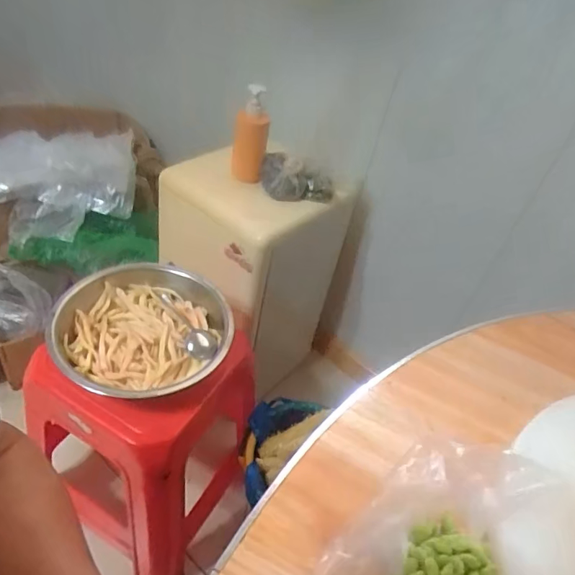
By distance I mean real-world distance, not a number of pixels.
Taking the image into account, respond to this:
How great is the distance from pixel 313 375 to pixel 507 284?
0.607m

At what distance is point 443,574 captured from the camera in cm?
35.2

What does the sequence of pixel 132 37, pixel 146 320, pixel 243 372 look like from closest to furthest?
pixel 146 320, pixel 243 372, pixel 132 37

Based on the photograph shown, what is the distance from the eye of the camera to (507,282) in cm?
109.1

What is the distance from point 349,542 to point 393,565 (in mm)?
35

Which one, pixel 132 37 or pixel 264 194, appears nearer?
pixel 264 194

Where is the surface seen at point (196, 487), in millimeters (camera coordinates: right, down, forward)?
(-202, 443, 1057)

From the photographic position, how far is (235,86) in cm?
87.8

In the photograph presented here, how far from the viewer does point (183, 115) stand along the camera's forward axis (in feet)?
3.816

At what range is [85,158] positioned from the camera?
4.026 feet

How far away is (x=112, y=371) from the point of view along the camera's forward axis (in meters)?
0.710

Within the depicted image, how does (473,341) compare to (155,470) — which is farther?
(155,470)

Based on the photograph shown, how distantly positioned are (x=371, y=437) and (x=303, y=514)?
101 millimetres

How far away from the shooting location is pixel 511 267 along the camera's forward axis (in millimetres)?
1072

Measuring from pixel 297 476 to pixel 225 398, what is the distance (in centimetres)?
54.0

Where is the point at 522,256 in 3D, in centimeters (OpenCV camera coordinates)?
(49.5, -6.5, 100.7)

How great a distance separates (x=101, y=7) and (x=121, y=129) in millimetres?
382

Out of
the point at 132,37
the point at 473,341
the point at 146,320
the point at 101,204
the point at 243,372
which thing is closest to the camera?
the point at 473,341

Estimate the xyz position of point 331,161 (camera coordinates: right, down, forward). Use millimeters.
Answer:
(95, -268, 1018)

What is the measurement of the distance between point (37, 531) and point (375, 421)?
0.984 ft

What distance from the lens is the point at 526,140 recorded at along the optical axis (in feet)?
2.519

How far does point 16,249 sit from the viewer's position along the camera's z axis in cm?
120.0

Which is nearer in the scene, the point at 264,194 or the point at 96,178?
the point at 264,194
